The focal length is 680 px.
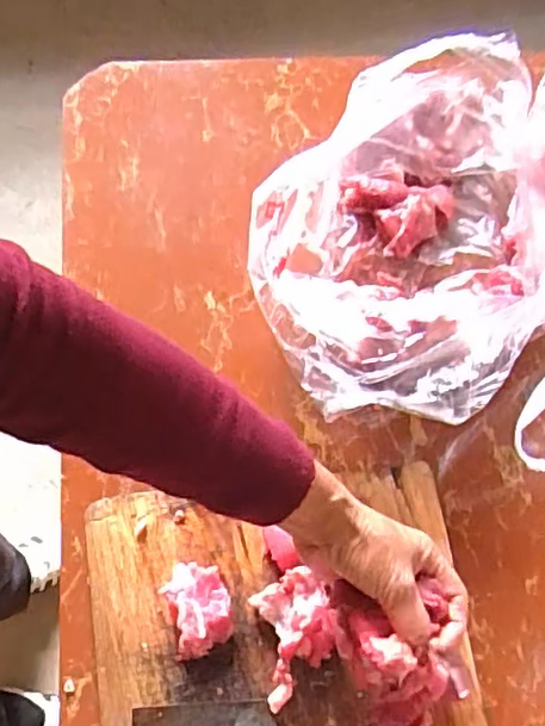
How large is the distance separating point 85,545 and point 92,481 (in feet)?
0.171

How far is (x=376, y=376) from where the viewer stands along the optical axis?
0.502 meters

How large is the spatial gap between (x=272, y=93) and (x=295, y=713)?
555mm

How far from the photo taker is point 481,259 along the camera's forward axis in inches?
24.82

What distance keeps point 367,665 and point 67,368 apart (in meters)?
0.257

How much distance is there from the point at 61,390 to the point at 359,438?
0.378m

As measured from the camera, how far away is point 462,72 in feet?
1.950

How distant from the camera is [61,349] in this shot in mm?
285

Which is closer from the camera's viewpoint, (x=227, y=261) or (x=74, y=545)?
(x=74, y=545)

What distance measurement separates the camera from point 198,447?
342 millimetres

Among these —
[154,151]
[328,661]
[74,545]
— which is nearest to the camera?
[328,661]

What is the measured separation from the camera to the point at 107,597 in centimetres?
47.6

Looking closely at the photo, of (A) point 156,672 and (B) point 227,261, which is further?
(B) point 227,261

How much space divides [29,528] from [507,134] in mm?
878

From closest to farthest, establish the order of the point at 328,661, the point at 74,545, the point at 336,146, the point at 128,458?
1. the point at 128,458
2. the point at 328,661
3. the point at 74,545
4. the point at 336,146

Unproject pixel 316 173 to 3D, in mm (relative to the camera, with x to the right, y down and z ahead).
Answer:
(36, -157, 599)

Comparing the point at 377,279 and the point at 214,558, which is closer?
the point at 214,558

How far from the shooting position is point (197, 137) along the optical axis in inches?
26.00

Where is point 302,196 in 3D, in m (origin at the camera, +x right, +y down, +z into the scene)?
(0.024, -0.139, 0.597)

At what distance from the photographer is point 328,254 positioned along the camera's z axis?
604mm

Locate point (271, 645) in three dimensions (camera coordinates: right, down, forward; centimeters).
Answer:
(-0.1, 20.8, 47.7)

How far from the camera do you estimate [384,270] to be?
62.4cm

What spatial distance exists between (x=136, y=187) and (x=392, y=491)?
0.355m
